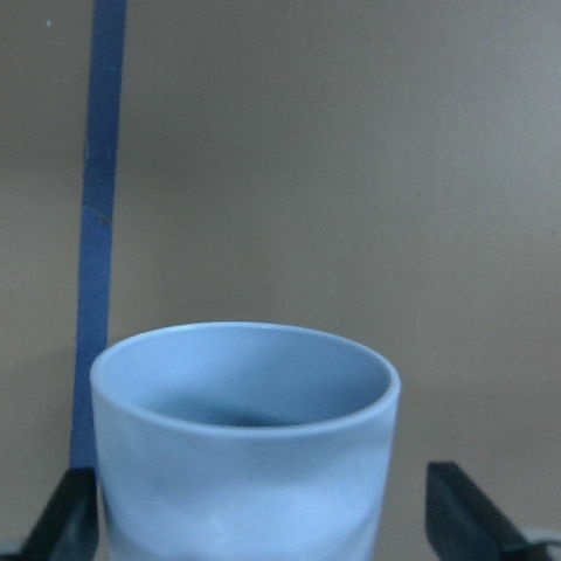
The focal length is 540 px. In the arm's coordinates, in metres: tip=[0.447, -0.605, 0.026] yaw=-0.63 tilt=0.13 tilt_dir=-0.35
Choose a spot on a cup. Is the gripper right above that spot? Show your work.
Cup: at (244, 433)
Where the gripper would land: (257, 476)
Error right in the image ≈ -0.008 m
Error up in the image ≈ 0.024 m
Image right, in the arm's axes = (cos(yaw), sin(yaw)) = (cos(-0.63), sin(-0.63)) = (0.808, -0.589)
Image up, in the arm's axes = (-sin(yaw), cos(yaw)) = (0.589, 0.808)
Move = error right * image right + error up * image up = -0.008 * (0.808, -0.589) + 0.024 * (0.589, 0.808) = (0.008, 0.024) m
New position = tip + move = (0.447, -0.605) + (0.008, 0.024) = (0.455, -0.581) m
Length of the move = sqrt(0.008^2 + 0.024^2) = 0.025 m
Lined up (within 0.02 m)? 0.025 >= 0.02, so no
